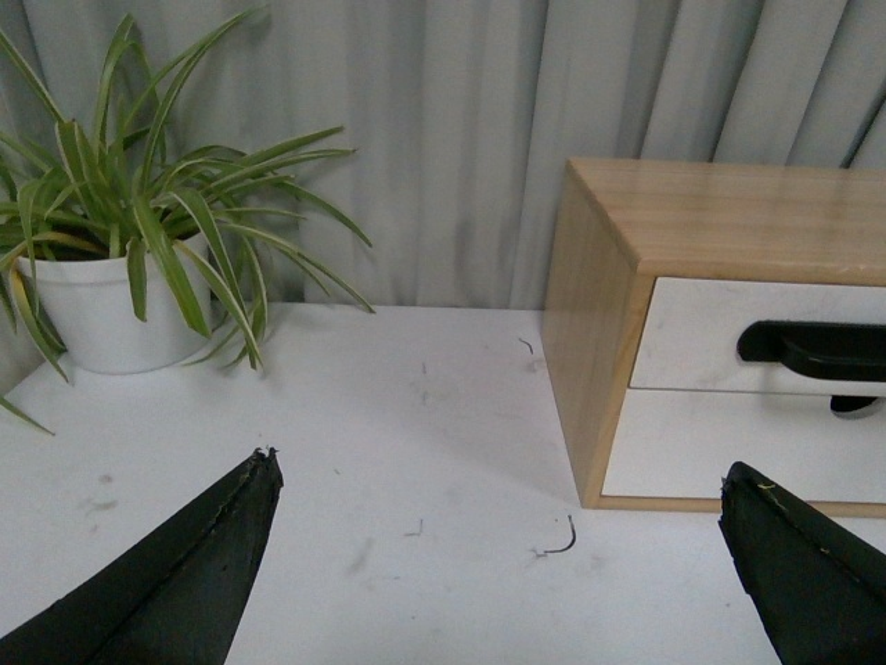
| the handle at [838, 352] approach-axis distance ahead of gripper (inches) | 8 |
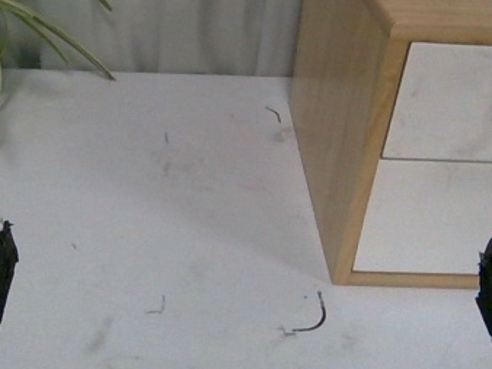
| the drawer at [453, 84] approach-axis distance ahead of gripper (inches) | 9 |
